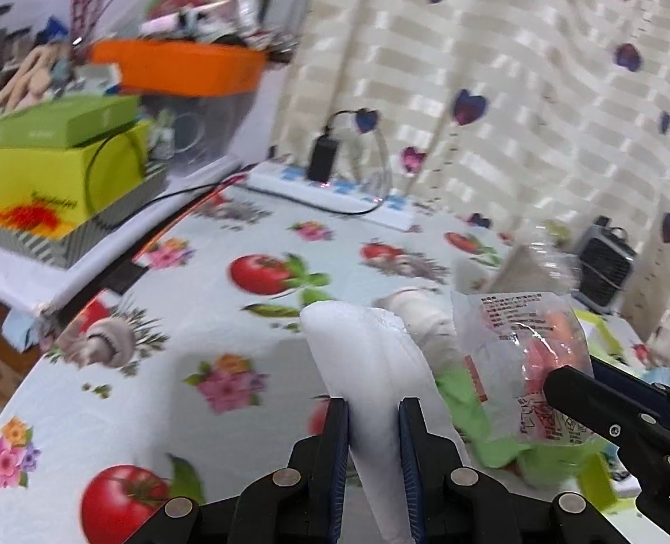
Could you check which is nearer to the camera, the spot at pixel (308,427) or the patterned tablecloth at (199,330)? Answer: the spot at pixel (308,427)
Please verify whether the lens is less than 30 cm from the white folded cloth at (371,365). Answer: yes
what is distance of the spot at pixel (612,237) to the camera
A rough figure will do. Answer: 46 cm
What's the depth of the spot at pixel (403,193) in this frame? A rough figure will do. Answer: 64 cm
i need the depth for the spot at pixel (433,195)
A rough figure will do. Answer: 63 cm
